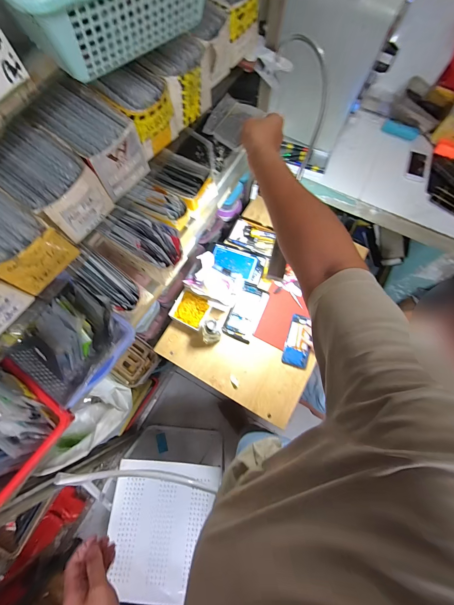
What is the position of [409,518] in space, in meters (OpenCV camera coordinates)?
(0.110, 0.130, 0.158)

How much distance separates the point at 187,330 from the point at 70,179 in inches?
21.64

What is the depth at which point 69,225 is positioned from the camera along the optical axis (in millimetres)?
385

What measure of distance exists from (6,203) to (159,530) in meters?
1.08

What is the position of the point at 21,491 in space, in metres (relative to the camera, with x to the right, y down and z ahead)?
(-0.427, 0.393, 0.546)

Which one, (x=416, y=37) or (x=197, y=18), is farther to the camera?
(x=416, y=37)

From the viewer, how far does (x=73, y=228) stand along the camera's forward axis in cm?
39.4

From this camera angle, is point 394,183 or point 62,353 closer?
point 62,353

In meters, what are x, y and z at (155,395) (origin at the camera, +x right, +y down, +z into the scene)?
(-0.355, 0.459, 1.293)

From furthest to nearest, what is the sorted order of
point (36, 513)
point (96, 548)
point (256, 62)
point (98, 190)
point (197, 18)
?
point (36, 513), point (256, 62), point (96, 548), point (98, 190), point (197, 18)

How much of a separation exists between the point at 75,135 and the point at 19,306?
260mm

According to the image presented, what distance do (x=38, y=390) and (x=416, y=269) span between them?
1.24 metres

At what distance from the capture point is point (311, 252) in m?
0.37

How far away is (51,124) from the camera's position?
1.244 ft

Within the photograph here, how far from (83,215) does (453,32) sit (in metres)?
1.13

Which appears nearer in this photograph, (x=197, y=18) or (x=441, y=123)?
(x=197, y=18)

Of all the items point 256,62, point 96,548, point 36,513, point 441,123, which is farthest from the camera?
point 441,123

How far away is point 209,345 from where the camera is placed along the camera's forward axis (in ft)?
2.70

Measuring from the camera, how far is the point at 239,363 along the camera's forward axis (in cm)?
79.9

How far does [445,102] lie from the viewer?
32.87 inches

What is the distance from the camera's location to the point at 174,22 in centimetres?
25.8

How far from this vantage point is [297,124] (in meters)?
0.82

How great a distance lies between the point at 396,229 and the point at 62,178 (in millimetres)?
959
